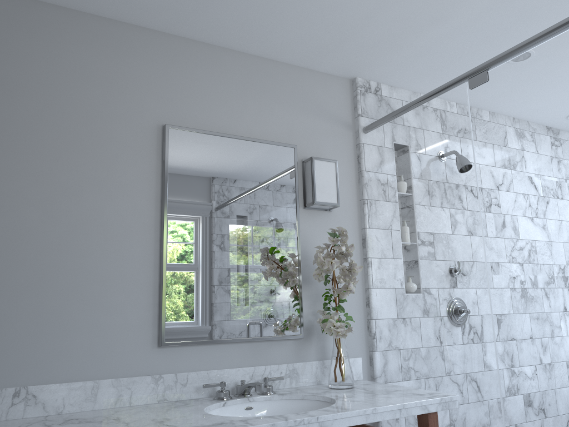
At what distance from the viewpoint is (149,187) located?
217 cm

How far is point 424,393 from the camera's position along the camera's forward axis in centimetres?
204

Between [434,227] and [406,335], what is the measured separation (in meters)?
1.32

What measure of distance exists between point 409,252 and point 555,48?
9.16 feet

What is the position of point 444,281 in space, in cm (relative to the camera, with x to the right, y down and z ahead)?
(169, 71, 520)

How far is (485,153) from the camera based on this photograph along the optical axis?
5.99 meters

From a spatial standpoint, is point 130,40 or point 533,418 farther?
point 533,418

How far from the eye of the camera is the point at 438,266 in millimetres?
5327

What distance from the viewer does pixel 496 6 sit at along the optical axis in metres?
2.23

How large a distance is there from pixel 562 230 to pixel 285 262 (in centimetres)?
425

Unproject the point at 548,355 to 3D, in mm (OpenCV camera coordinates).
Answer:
(2463, 1326, 4604)

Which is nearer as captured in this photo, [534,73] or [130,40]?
[130,40]

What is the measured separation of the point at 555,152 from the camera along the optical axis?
5945 millimetres

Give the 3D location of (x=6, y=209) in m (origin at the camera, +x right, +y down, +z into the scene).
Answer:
(-1.06, -0.02, 1.88)

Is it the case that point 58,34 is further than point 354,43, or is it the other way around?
point 354,43

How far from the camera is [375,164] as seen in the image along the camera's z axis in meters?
6.54

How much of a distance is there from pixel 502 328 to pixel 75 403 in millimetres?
4109

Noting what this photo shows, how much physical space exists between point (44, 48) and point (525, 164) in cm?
541

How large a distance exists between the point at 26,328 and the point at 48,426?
1.29ft

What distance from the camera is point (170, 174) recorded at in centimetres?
220

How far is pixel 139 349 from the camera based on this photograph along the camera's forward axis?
2.02 metres

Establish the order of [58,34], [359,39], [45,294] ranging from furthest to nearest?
1. [359,39]
2. [58,34]
3. [45,294]

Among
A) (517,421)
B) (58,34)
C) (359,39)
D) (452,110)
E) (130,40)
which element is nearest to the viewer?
(58,34)
